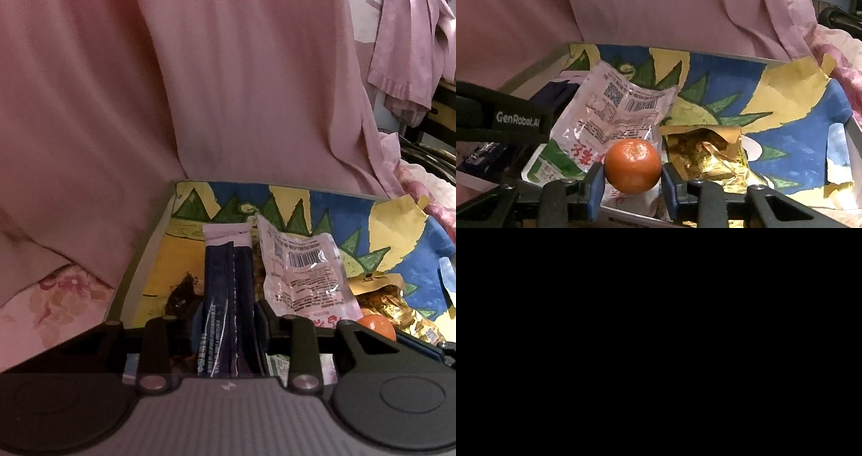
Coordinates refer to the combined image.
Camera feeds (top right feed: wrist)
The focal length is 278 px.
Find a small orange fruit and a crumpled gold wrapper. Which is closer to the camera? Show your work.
Small orange fruit: pixel (632, 165), depth ≈ 12.8 cm
Crumpled gold wrapper: pixel (707, 155), depth ≈ 18.5 cm
Depths: 12.8 < 18.5
Answer: small orange fruit
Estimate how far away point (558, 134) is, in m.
0.200
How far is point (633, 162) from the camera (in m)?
0.129
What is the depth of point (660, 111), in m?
0.234
